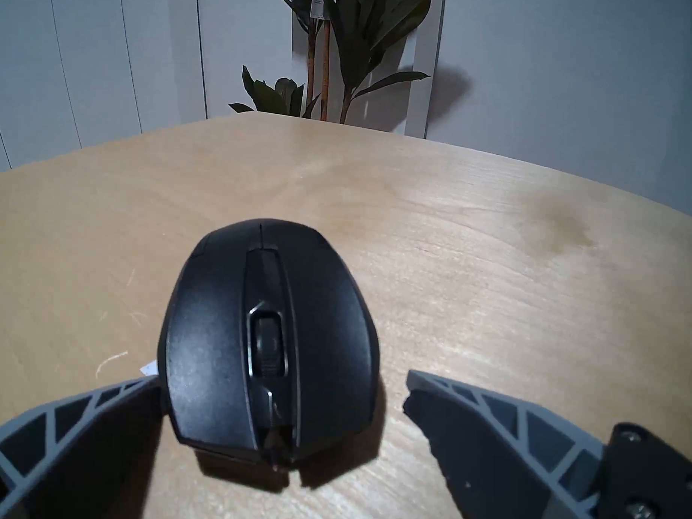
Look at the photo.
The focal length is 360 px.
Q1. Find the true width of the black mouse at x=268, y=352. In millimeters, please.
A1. It measures about 62mm.

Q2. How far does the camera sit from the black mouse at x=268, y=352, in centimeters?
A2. About 9.6cm.

